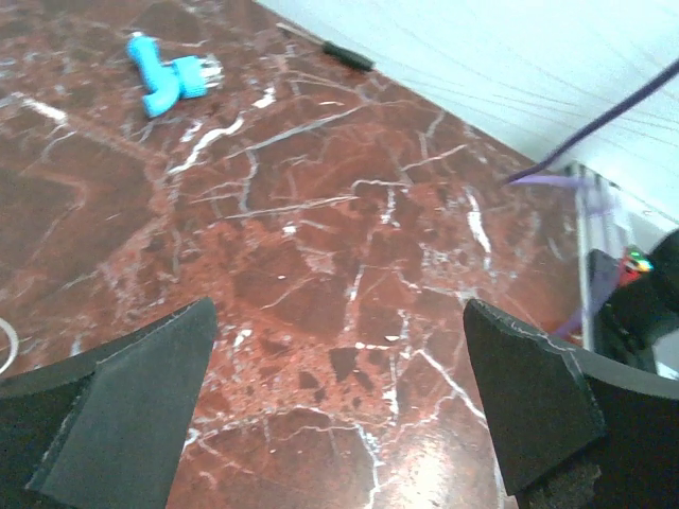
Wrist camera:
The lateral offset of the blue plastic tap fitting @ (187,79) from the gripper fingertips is 0.142 m to the left.
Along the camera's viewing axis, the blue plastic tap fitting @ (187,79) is 0.398 m out.
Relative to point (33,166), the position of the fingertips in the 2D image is lower.
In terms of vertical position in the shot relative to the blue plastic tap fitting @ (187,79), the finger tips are further down.
